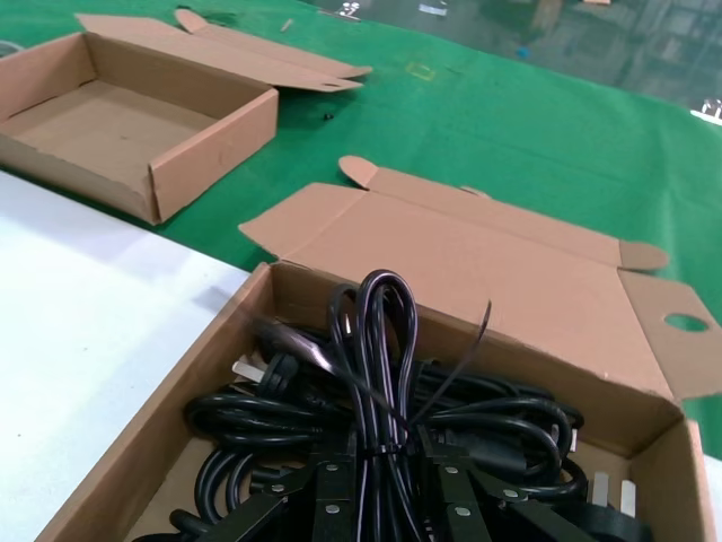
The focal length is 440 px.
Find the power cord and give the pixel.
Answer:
[384, 339]

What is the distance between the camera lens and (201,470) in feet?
0.73

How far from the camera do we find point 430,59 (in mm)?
673

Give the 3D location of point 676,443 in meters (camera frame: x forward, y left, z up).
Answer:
(0.228, -0.163, -0.088)

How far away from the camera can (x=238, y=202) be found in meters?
0.39

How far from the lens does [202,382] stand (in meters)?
0.23

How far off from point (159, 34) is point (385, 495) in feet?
2.01

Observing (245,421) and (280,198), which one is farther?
(280,198)

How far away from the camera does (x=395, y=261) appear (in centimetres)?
31.2

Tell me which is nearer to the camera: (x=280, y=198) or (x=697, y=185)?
(x=280, y=198)

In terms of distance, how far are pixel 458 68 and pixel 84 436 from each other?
2.136 feet

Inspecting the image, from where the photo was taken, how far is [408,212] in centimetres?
38.6

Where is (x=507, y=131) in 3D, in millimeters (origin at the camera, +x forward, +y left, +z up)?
(550, -179, 178)

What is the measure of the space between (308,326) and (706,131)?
2.124 feet

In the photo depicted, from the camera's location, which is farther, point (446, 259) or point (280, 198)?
point (280, 198)

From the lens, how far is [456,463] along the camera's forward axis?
5.05 inches

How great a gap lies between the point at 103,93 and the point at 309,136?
0.806ft

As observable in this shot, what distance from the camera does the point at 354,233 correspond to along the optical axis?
1.095 ft
